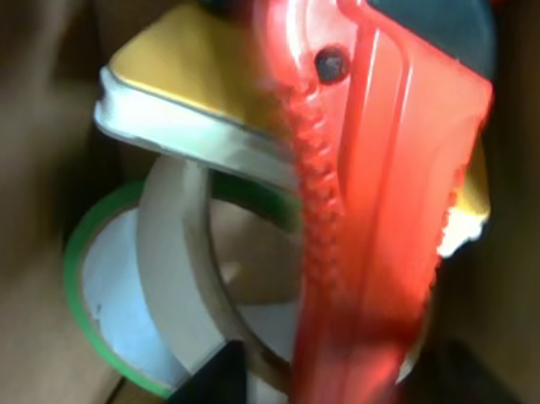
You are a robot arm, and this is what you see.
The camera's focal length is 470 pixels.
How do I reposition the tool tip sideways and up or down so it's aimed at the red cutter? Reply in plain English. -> You'd go 0.6 cm right and 6.5 cm up.
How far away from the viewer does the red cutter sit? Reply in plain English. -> Close to 7.1 cm.
